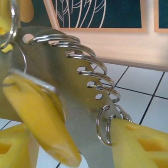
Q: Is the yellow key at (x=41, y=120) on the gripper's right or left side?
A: Left.
